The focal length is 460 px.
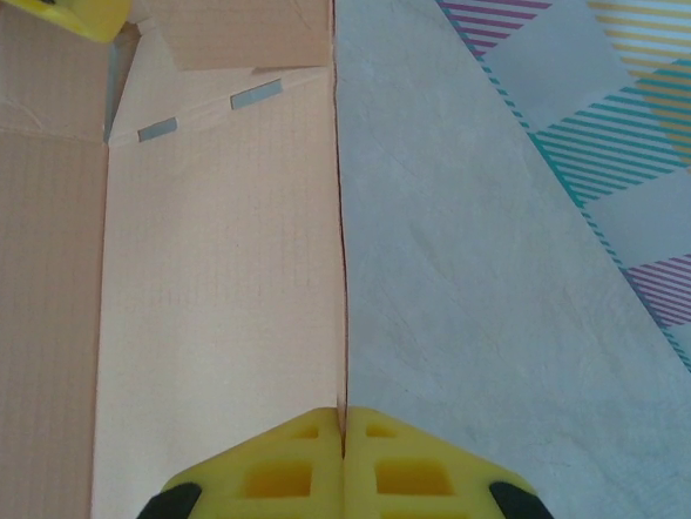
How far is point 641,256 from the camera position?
1.508 ft

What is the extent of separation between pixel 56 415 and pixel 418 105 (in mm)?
281

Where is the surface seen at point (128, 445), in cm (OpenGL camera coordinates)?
(-7.3, -6.3, -15.3)

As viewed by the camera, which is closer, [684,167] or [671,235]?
[684,167]

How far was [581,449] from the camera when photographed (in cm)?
34.1

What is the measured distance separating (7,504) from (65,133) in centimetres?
12.5

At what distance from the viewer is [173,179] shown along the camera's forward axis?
172mm

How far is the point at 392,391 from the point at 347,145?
14.5cm

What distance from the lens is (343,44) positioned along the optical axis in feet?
0.973

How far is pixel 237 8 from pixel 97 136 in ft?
0.251

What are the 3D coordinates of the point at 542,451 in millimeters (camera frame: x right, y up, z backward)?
(134, -130, -313)

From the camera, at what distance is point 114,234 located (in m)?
0.172

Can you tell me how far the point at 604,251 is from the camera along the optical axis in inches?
17.28

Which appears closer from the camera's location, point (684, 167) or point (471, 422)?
point (471, 422)

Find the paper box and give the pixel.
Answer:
(214,271)

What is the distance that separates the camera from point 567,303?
1.240 feet

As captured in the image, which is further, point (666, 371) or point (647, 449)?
point (666, 371)

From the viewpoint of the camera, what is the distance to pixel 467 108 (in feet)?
1.188
